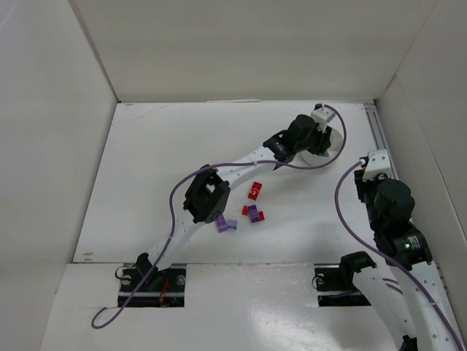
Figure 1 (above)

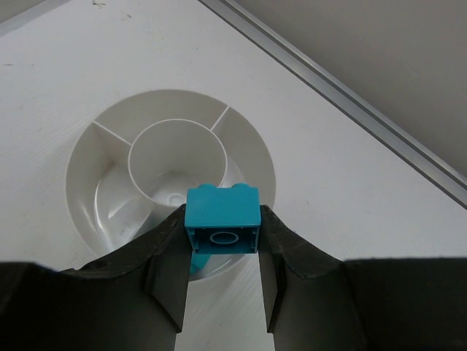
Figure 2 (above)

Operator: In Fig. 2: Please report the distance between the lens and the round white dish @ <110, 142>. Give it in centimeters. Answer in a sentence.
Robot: The camera is 22.8 centimeters from the round white dish @ <110, 142>.
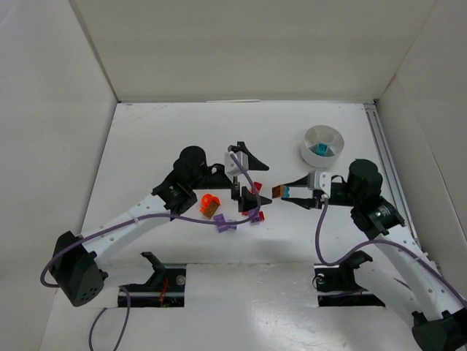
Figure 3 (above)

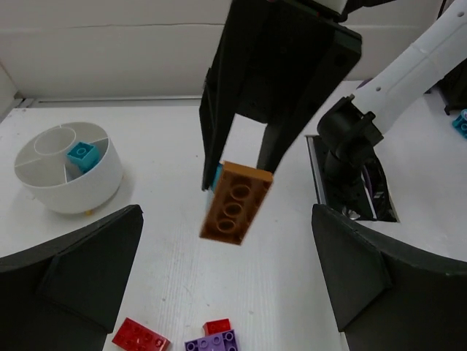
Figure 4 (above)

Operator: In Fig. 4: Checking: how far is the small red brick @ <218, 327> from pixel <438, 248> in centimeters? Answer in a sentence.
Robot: That's roughly 35.2 centimeters.
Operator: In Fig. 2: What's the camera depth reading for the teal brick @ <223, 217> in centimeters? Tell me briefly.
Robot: Maybe 12.0 centimeters.
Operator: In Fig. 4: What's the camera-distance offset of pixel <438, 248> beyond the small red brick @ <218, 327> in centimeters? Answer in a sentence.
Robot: Pixel <438, 248> sits 7.1 centimeters further back.
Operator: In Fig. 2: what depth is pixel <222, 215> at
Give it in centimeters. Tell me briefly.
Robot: 12.0 centimeters from the camera.
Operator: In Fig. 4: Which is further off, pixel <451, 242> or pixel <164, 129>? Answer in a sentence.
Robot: Pixel <164, 129>, it's more distant.
